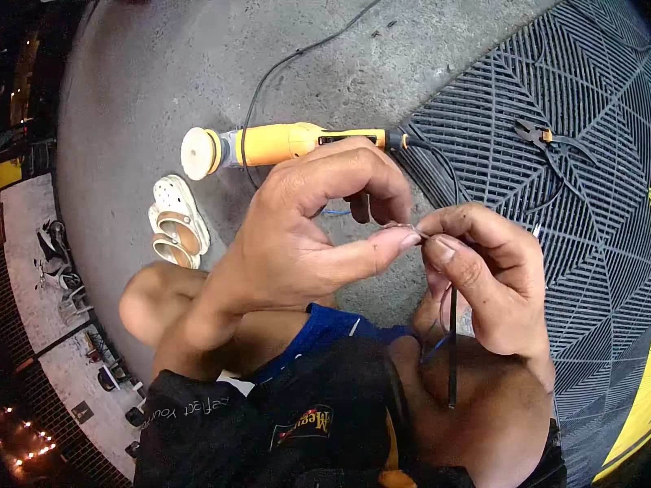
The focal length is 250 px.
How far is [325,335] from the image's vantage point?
37.9 centimetres

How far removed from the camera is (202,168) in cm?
40.4

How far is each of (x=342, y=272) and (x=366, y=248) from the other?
0.016m

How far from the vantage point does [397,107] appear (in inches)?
14.27

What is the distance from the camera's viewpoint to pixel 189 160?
410 mm

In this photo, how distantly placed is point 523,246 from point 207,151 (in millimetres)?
454

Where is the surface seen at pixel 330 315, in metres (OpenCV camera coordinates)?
(0.008, 0.120, 0.408)

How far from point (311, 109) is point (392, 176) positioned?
1.287 feet

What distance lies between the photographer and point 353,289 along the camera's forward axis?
21.17 inches

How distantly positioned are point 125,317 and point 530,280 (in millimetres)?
387

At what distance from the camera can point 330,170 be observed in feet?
0.342

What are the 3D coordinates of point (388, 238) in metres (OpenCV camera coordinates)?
(0.031, -0.002, 0.121)

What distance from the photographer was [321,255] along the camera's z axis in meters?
0.123

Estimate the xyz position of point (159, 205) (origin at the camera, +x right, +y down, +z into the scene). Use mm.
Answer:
(-497, -113, 624)

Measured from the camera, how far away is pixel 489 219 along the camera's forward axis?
4.33 inches

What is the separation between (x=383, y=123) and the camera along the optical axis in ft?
1.262

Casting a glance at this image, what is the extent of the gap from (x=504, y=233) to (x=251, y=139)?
42.4 centimetres

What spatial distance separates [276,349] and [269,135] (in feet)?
1.150
